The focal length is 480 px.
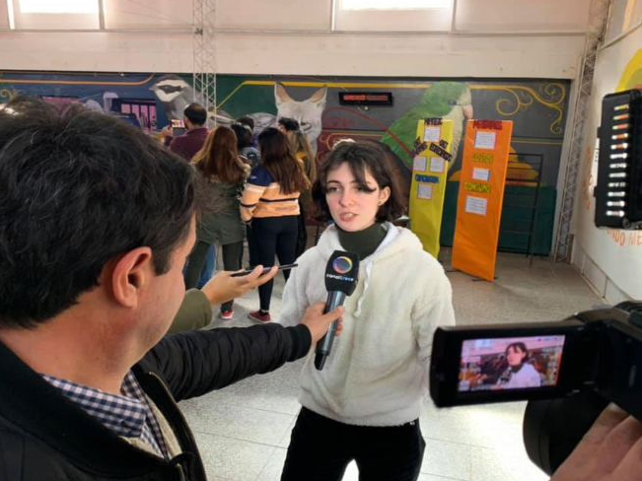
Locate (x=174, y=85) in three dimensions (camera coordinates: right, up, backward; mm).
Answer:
(-2158, 2283, -7114)

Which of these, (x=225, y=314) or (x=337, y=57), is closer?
(x=225, y=314)

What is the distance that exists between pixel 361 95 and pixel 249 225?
12.2ft

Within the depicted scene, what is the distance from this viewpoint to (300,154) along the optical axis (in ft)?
14.5

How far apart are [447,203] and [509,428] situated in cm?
462

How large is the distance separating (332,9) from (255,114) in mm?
1781

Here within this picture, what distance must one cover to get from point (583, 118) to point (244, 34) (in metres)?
4.59

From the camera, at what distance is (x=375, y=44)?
20.8ft

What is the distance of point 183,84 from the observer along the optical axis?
23.3 feet

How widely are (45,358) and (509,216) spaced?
6.49 metres

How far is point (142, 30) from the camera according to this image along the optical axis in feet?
23.1

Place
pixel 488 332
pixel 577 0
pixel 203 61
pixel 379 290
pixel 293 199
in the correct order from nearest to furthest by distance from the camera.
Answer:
pixel 488 332 → pixel 379 290 → pixel 293 199 → pixel 577 0 → pixel 203 61

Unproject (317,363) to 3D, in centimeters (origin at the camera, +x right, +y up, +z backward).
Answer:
(-1, -30, -119)

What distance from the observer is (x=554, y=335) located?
0.53 metres

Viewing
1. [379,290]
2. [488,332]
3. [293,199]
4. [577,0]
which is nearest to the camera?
[488,332]

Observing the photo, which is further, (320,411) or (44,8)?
(44,8)

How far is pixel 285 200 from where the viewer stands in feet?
11.3

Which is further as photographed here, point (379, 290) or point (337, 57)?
point (337, 57)

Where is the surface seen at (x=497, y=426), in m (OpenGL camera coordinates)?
(0.88, -0.92, -2.37)

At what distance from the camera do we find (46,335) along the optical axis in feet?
1.82

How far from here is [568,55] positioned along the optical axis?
18.7ft

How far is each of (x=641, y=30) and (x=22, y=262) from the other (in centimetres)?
476

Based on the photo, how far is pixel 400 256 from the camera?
1.33 meters
